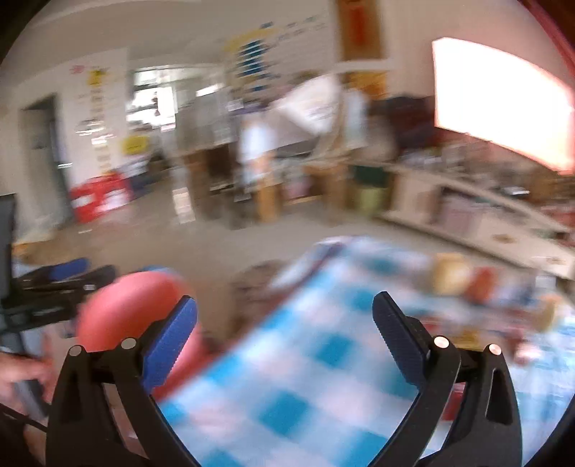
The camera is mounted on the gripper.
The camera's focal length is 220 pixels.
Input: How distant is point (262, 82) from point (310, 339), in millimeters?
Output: 2407
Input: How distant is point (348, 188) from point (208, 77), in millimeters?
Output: 4260
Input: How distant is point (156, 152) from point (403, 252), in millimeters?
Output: 3563
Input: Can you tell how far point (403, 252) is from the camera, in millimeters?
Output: 465
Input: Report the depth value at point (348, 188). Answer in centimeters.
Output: 168.1
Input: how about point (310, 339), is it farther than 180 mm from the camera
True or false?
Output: True.
